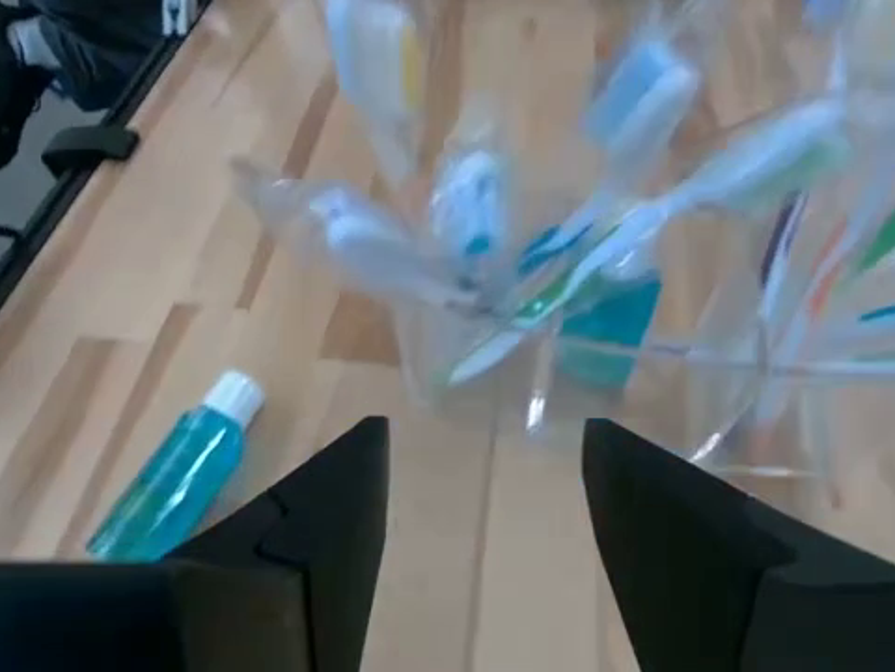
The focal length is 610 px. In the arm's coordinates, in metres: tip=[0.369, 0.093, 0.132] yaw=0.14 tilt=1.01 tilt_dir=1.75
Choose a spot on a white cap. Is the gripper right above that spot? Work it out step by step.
White cap: at (235, 392)
Where the gripper would land: (484, 620)
Offset right in the picture ~ -0.104 m
Offset up in the picture ~ 0.089 m
Picture right, in the arm's axes = (cos(yaw), sin(yaw)) = (cos(0.14), sin(0.14)) = (0.990, 0.140)
Picture up, in the arm's axes = (-sin(yaw), cos(yaw)) = (-0.140, 0.990)
Move = offset right * picture right + offset up * picture up = -0.104 * (0.990, 0.140) + 0.089 * (-0.140, 0.990) = (-0.115, 0.074) m
Goal = tip + move = (0.369, 0.093) + (-0.115, 0.074) = (0.254, 0.167) m
Length of the move = sqrt((-0.115)**2 + 0.074**2) = 0.137 m
Lined up (within 0.02 m)? 0.137 >= 0.02, so no
